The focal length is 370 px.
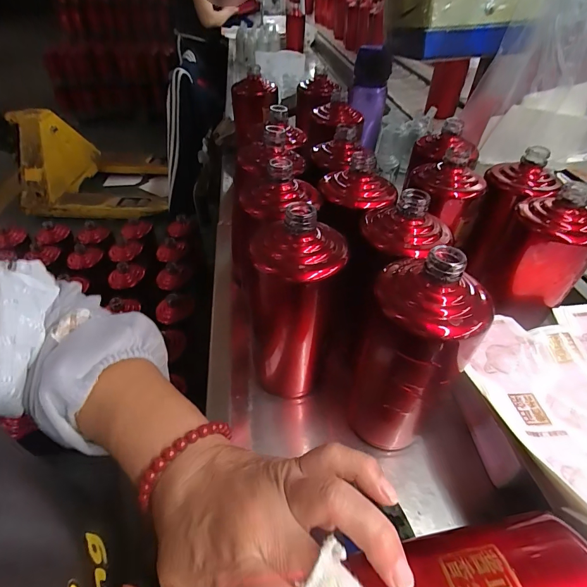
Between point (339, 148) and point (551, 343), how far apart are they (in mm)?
307

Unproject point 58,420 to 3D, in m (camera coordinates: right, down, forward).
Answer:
(-0.162, 0.088, 0.252)

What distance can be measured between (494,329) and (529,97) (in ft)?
1.004

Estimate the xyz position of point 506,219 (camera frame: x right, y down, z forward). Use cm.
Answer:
(22.9, -7.9, 39.3)

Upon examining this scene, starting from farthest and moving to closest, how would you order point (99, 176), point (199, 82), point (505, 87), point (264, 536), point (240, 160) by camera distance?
point (99, 176)
point (199, 82)
point (505, 87)
point (240, 160)
point (264, 536)

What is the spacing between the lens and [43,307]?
275 mm

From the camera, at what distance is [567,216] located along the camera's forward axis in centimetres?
34.5

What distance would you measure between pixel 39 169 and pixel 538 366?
7.170 feet

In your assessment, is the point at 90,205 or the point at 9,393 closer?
the point at 9,393

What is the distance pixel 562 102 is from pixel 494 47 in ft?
0.342

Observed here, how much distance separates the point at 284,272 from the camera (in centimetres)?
27.2

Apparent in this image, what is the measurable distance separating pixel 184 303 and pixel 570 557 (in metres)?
0.680

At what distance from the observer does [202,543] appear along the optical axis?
17.0 cm

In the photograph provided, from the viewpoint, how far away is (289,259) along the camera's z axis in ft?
0.896

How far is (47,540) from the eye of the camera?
0.175 meters

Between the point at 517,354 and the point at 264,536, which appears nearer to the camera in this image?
the point at 264,536

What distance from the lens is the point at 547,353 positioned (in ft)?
1.160

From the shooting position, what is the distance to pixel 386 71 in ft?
2.130

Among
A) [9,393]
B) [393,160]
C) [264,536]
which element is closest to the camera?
[264,536]

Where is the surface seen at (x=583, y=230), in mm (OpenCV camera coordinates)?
(273, -59, 343)

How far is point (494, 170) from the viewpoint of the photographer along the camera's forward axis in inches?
17.52

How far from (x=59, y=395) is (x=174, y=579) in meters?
0.141

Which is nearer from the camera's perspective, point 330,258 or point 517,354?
point 330,258
